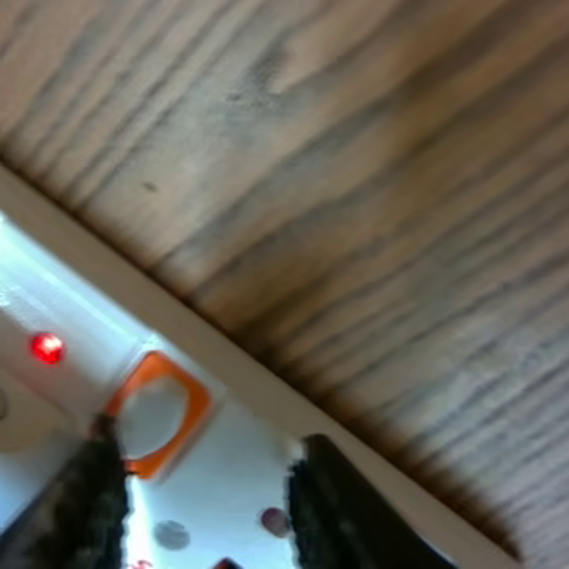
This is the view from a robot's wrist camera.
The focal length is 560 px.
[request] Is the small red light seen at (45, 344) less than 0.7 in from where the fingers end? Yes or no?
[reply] No.
